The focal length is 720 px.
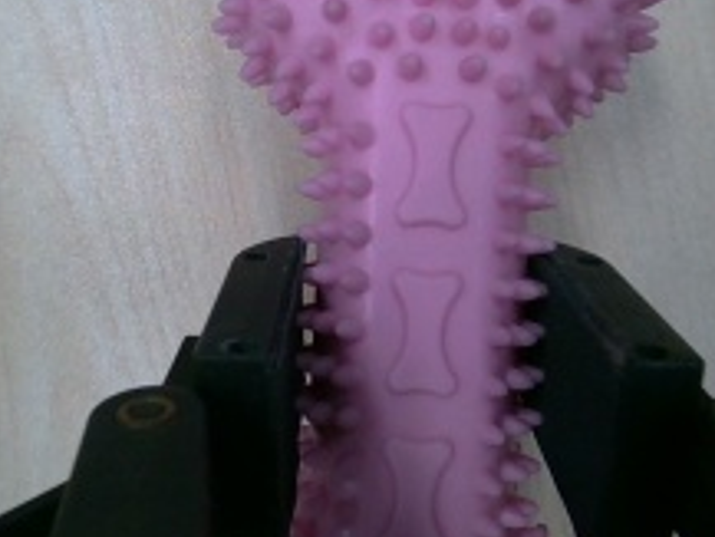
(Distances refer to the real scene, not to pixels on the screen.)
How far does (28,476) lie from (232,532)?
0.220 ft

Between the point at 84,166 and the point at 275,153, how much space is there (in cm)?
3.3

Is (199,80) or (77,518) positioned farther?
(199,80)

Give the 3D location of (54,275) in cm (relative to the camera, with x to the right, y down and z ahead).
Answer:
(-5.1, 0.1, 12.0)

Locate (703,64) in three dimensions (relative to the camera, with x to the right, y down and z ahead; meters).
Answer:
(0.057, -0.034, 0.117)

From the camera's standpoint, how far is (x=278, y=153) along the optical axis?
11.9 cm

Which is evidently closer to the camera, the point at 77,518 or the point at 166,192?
the point at 77,518

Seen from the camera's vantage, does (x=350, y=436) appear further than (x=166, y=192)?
No

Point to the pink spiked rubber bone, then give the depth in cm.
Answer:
(436, 255), 7.4 cm

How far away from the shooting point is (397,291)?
0.074m

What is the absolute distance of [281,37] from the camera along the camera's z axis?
7.5 centimetres

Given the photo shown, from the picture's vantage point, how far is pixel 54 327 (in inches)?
4.76

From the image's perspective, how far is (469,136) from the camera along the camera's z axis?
0.074m

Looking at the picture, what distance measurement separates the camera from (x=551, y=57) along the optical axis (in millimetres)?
72

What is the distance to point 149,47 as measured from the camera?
0.119 metres

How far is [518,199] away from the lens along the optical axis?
0.075m

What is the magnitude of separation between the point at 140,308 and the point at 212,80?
40 millimetres

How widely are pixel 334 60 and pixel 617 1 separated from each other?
30mm
